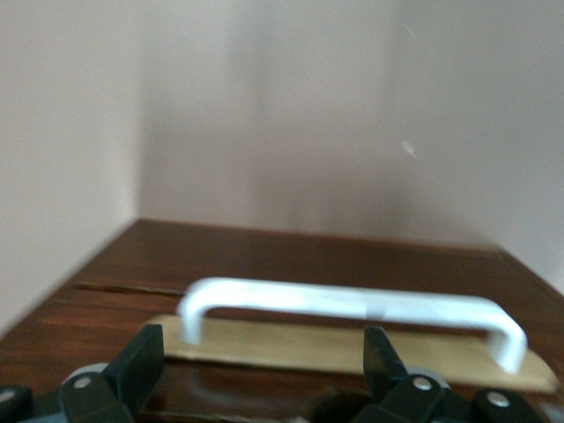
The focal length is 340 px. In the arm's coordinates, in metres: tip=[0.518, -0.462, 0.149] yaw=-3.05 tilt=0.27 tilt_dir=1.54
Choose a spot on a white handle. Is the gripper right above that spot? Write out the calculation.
White handle: at (464, 312)
Spot straight below the gripper: (279, 222)
Offset right in the image ≈ 0.098 m
Offset up in the image ≈ 0.013 m, ignoring height (the point only appears below the landing spot because of the viewpoint)
Image right, in the arm's axes = (cos(yaw), sin(yaw)) = (cos(-3.05), sin(-3.05)) = (-0.996, -0.091)
Image up, in the arm's axes = (-sin(yaw), cos(yaw)) = (0.091, -0.996)
Move = offset right · image right + offset up · image up = 0.098 · (-0.996, -0.091) + 0.013 · (0.091, -0.996) = (-0.096, -0.022) m
Goal = tip + move = (0.518, -0.462) + (-0.096, -0.022) = (0.422, -0.484) m
Distance to move = √((-0.096)² + (-0.022)²) = 0.098 m
Lined up (within 0.02 m)? 0.098 ≥ 0.02, so no
